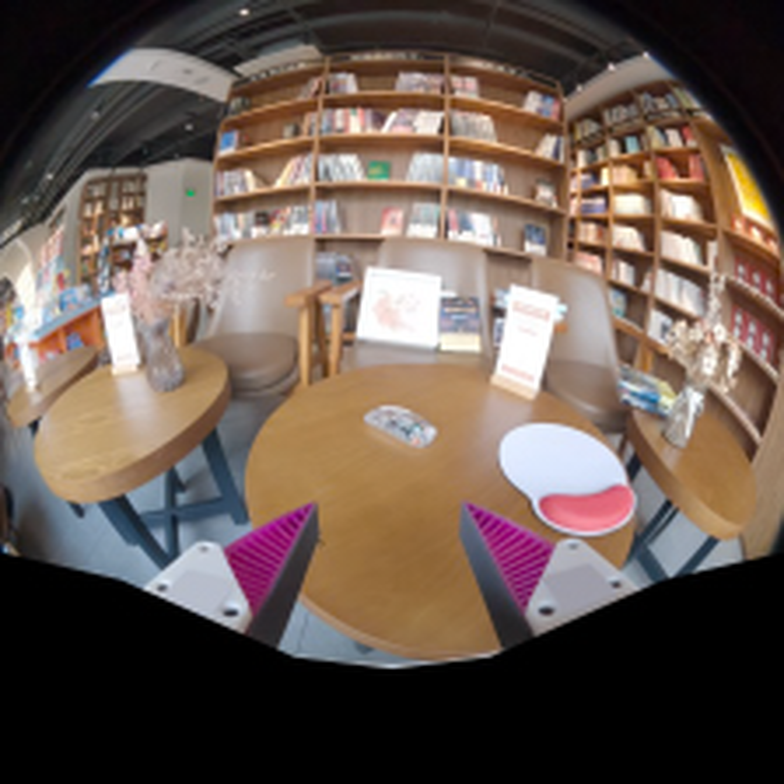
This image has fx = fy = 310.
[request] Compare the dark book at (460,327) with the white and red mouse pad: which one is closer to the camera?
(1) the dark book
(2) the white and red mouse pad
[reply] 2
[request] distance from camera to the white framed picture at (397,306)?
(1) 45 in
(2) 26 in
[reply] 1
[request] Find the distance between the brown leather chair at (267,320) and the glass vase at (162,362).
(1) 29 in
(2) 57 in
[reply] 1
